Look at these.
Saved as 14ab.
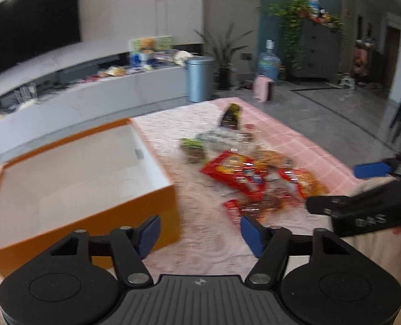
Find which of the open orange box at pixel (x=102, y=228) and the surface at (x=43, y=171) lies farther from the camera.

the surface at (x=43, y=171)

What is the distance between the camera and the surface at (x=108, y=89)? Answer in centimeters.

153 cm

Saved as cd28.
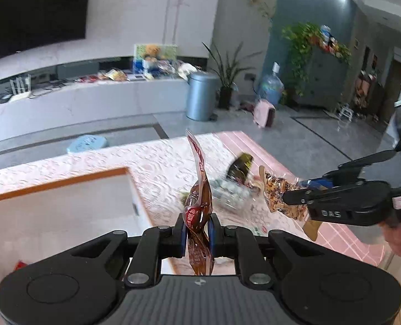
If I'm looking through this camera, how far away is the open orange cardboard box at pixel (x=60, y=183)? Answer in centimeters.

26 cm

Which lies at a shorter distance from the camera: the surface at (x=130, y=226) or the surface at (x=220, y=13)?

the surface at (x=130, y=226)

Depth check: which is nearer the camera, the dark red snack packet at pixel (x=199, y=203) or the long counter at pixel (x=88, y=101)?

the dark red snack packet

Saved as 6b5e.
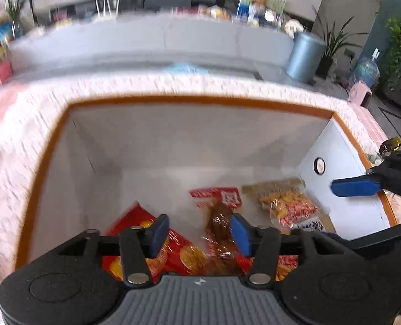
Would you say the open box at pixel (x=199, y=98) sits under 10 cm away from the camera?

no

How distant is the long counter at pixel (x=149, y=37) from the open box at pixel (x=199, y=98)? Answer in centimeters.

147 cm

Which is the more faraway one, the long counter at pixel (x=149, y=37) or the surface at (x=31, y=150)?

the long counter at pixel (x=149, y=37)

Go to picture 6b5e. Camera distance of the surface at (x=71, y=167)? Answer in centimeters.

18 cm

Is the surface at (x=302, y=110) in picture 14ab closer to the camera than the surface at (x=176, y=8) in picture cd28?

no

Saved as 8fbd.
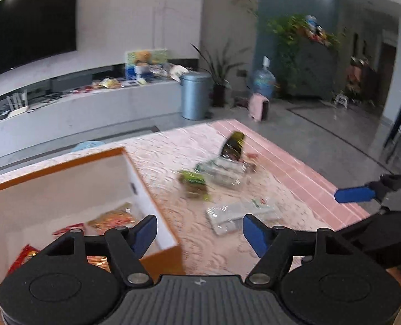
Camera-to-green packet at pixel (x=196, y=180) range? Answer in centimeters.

39 cm

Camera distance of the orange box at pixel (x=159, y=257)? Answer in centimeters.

18 cm

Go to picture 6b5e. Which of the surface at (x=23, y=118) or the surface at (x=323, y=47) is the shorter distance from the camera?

the surface at (x=23, y=118)

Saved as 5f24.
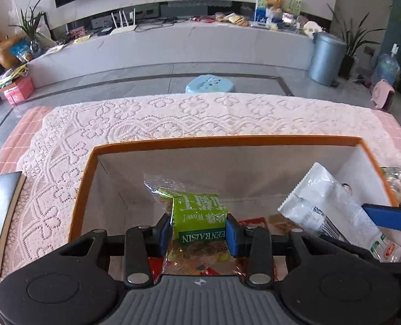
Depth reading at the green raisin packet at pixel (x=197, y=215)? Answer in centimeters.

13 cm

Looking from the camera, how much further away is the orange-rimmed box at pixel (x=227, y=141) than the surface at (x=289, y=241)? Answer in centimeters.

10 cm

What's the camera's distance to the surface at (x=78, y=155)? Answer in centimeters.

33 cm

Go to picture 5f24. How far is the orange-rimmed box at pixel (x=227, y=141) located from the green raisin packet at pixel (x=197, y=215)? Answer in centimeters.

8 cm

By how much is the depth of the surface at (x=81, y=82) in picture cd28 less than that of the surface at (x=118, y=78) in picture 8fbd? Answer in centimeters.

29 cm

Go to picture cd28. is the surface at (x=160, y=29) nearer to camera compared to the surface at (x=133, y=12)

no

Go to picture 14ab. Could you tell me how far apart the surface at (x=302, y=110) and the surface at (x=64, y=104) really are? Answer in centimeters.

210 cm

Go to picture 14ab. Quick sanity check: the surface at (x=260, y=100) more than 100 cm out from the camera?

yes

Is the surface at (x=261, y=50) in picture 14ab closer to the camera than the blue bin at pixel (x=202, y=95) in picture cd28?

no

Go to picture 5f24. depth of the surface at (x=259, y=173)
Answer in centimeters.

23 cm

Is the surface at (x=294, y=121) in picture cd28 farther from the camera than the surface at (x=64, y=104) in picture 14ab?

yes

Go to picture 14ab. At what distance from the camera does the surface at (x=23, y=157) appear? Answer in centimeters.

28 cm

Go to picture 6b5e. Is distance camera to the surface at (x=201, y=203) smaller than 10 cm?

no

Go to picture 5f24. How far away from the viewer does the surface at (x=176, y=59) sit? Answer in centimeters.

144 cm

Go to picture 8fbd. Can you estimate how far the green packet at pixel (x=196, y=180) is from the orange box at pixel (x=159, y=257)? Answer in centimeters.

23 cm

